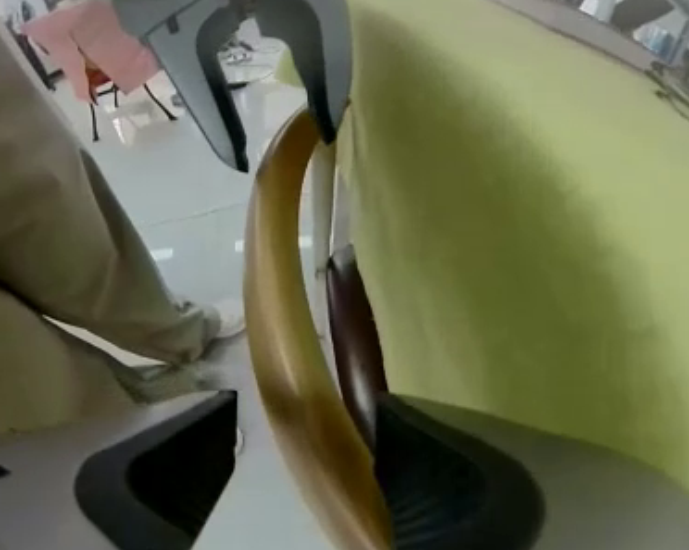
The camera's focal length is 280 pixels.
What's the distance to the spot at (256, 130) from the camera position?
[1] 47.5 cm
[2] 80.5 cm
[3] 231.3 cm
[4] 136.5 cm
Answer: [4]
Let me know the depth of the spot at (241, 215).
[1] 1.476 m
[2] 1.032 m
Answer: [2]
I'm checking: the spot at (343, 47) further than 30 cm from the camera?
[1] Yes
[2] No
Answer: [2]
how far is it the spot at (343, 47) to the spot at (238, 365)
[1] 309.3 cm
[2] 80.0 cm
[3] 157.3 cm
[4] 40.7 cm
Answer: [2]
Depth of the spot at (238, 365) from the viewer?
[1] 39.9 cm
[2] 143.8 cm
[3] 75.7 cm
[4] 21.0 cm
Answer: [3]
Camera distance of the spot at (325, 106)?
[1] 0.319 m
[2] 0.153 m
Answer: [2]
